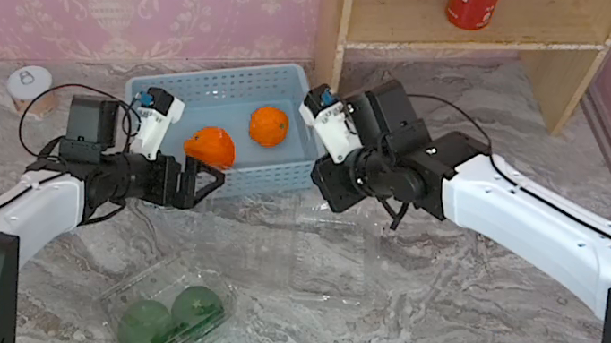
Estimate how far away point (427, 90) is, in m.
1.20
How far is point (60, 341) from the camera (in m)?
0.91
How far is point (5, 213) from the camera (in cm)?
58.2
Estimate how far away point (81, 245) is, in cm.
99.8
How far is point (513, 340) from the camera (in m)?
0.91
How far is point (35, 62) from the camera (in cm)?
124.8
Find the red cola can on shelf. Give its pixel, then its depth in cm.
(472, 5), 95.0 cm
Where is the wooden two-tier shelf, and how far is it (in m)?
(565, 15), 0.998 m
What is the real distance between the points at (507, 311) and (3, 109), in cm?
87.1
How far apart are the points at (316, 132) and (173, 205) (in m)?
0.20
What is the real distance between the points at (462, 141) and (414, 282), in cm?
36.2
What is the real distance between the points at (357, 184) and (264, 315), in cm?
26.9
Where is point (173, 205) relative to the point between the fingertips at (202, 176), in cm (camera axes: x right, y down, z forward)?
-3.3, 3.0, -9.0
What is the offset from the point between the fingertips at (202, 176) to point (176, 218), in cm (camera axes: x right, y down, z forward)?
-4.4, 7.0, 8.7
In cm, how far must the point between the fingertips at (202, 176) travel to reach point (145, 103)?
14.2
